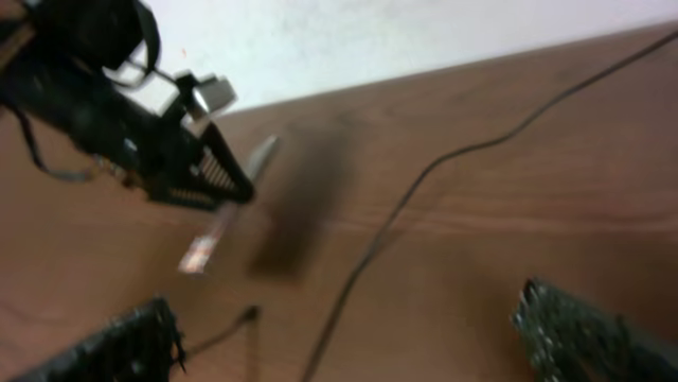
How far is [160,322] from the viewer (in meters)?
0.087

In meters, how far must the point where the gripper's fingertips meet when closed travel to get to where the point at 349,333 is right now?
0.231

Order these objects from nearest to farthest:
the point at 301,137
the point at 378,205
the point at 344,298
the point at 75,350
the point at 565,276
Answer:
the point at 75,350 < the point at 565,276 < the point at 344,298 < the point at 378,205 < the point at 301,137

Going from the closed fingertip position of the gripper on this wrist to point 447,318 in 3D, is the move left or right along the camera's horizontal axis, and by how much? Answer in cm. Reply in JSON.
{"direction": "right", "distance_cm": 9.1}

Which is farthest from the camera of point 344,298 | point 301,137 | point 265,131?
point 265,131

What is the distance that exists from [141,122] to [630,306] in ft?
1.274

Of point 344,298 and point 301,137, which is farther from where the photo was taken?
point 301,137

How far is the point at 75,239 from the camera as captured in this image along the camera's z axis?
67.2 centimetres

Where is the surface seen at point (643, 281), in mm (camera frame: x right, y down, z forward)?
(219, 66, 242)

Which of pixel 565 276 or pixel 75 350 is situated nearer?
pixel 75 350

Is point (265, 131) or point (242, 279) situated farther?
point (265, 131)

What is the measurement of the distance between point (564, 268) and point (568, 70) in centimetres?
29.7

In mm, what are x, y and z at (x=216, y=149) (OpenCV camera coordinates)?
(-102, -35, 295)

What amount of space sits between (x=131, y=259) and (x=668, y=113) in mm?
702

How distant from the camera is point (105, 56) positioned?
10.68 inches

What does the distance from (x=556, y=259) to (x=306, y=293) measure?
0.229 meters

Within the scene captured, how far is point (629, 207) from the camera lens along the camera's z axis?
0.283 meters

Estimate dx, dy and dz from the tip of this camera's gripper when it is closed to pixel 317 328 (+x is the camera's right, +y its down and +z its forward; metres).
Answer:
(-0.017, 0.095, 0.227)

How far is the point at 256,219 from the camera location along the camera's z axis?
0.480 m

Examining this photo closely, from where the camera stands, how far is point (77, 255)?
62.3 cm

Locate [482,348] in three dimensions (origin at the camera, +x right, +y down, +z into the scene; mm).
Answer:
(109, 118, 254)

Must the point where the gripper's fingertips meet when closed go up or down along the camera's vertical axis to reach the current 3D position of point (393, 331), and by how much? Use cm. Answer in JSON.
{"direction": "down", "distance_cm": 8.6}

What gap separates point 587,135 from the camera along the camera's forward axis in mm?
353

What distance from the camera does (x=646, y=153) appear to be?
1.022 ft

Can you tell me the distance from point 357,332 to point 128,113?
26.6 cm

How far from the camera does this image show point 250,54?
2.263ft

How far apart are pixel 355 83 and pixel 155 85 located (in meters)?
0.524
